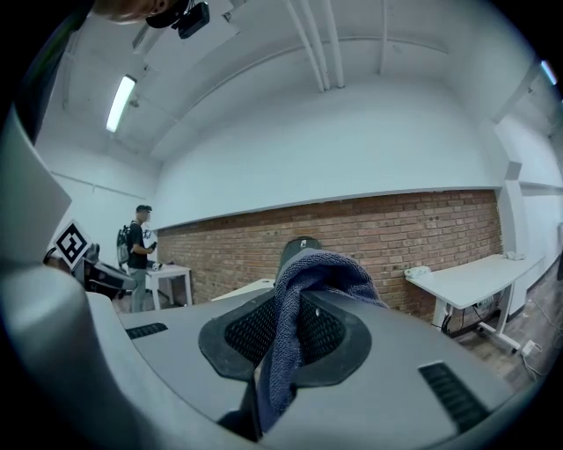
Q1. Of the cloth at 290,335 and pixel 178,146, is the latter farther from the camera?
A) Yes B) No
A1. A

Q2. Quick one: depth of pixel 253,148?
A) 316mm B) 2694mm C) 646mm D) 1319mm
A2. D

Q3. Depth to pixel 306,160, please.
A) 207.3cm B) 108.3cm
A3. B

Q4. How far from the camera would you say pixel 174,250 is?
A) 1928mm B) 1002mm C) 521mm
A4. A

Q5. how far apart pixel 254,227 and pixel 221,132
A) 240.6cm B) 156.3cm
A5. B

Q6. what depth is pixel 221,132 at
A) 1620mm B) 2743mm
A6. A

